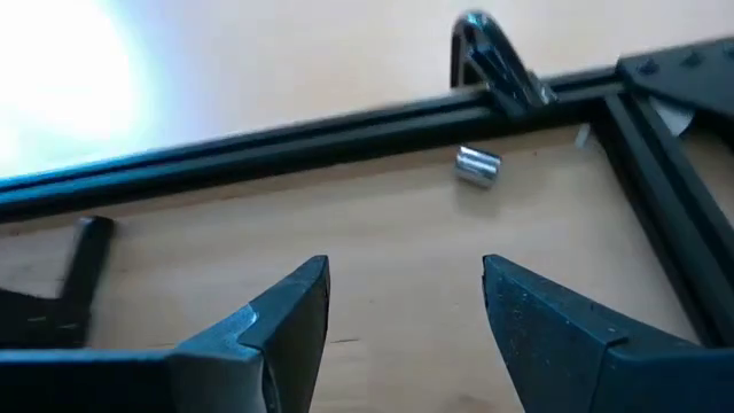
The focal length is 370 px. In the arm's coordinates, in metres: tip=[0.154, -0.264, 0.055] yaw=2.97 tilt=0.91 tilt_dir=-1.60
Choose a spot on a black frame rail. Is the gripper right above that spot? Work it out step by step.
Black frame rail: at (345, 119)
Going straight down, the gripper lands at: (424, 324)
Gap right in the image ≈ -0.034 m
Gap up in the image ≈ 0.109 m
Image right, in the arm's axes = (cos(yaw), sin(yaw)) = (cos(2.97), sin(2.97)) = (-0.985, 0.171)
Image up, in the arm's axes = (-sin(yaw), cos(yaw)) = (-0.171, -0.985)
Move = gap right · image right + gap up · image up = -0.034 · (-0.985, 0.171) + 0.109 · (-0.171, -0.985) = (0.015, -0.113) m
Goal = tip + move = (0.154, -0.264) + (0.015, -0.113) = (0.169, -0.377) m
Distance to move = √(0.015² + (-0.113)²) = 0.114 m
Lined up (within 0.02 m)? 0.114 ≥ 0.02, so no
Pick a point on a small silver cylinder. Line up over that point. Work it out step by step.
Small silver cylinder: at (478, 163)
Going straight down, the gripper lands at: (424, 324)
Gap right in the image ≈ 0.034 m
Gap up in the image ≈ 0.076 m
Image right, in the arm's axes = (cos(yaw), sin(yaw)) = (cos(2.97), sin(2.97)) = (-0.985, 0.171)
Image up, in the arm's axes = (-sin(yaw), cos(yaw)) = (-0.171, -0.985)
Move = gap right · image right + gap up · image up = 0.034 · (-0.985, 0.171) + 0.076 · (-0.171, -0.985) = (-0.046, -0.069) m
Goal = tip + move = (0.154, -0.264) + (-0.046, -0.069) = (0.108, -0.333) m
Distance to move = √((-0.046)² + (-0.069)²) = 0.083 m
Already lined up (within 0.02 m)? 0.083 ≥ 0.02, so no
